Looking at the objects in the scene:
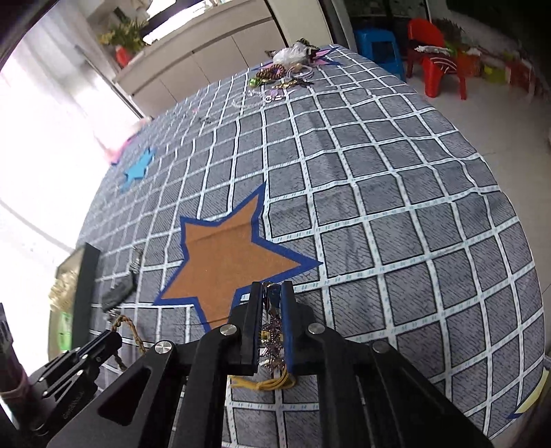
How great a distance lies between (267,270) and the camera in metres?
0.16

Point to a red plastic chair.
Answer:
(423, 31)

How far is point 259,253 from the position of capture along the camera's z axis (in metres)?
0.17

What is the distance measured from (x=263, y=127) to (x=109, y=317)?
322 millimetres

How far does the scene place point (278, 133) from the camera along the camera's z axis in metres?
0.24

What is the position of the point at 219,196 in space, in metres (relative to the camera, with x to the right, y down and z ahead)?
(-0.053, -0.041, 0.219)

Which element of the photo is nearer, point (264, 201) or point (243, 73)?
point (264, 201)

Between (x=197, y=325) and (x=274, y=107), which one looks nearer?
(x=197, y=325)

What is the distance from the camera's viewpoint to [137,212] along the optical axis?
0.916 ft

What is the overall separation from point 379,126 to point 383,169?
0.07 m

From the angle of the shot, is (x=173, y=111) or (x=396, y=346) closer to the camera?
(x=396, y=346)

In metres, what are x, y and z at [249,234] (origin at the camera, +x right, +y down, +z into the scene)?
(-0.017, -0.001, 0.182)

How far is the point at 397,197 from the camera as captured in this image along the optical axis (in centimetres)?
14.4

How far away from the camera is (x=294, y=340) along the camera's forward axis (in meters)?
0.07

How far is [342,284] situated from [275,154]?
15.3cm

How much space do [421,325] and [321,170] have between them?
152 millimetres

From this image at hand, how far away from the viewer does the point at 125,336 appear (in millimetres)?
182

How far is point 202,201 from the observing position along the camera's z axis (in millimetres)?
227
